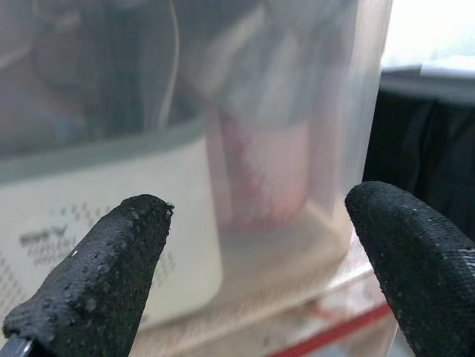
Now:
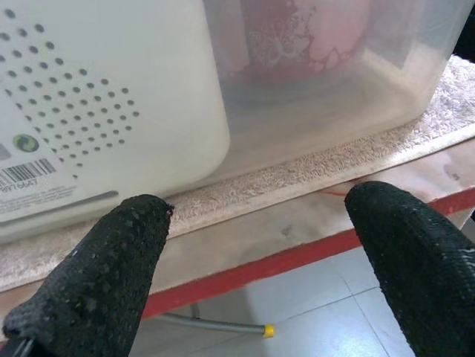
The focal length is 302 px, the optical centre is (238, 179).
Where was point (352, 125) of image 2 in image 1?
[302, 262]
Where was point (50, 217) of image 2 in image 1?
hidden
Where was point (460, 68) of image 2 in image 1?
hidden
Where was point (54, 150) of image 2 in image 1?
hidden
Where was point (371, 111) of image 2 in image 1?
[313, 252]
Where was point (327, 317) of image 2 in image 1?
out of view
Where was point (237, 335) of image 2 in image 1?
out of view
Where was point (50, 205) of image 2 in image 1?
hidden
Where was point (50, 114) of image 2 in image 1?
hidden
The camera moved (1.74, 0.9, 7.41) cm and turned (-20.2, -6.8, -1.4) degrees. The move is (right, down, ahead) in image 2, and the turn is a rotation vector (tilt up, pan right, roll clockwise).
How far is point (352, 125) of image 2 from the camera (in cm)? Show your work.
Same point in image 1: (302, 262)
Lens distortion: small
With the camera's turn undone = (302, 262) rotated by (20.2, 6.8, 1.4) degrees = (337, 156)
Disparity in y = 156 - 125 = 31 px
Pixels from centre = 156 - 179 = -23 px
Depth = (focal length * move down - pixels from centre * move ahead) / disparity = (302 * 0.9 - (-23) * 7.41) / 31 = (271.8 - (-170.43)) / 31 = 442.23 / 31 = 14.3 cm
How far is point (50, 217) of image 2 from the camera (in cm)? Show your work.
Same point in image 1: hidden, so can't triangulate
Depth by eye ≈ 11.7 cm
